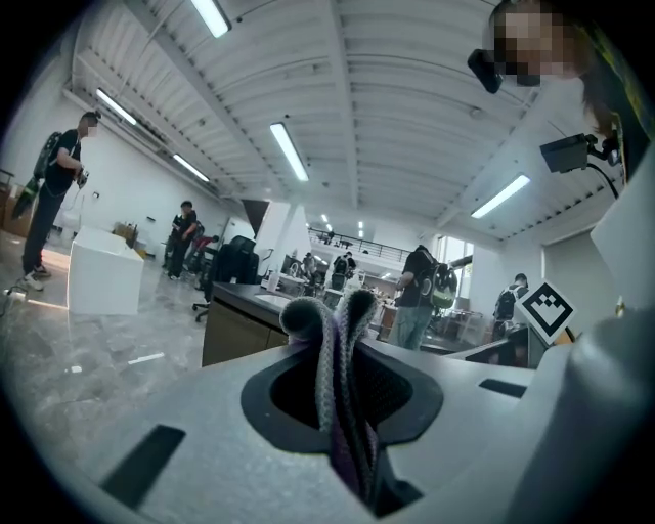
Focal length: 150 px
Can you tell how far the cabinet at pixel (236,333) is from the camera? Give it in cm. 64
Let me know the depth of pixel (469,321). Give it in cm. 298
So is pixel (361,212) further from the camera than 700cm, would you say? No
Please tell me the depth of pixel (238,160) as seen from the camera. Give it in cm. 284
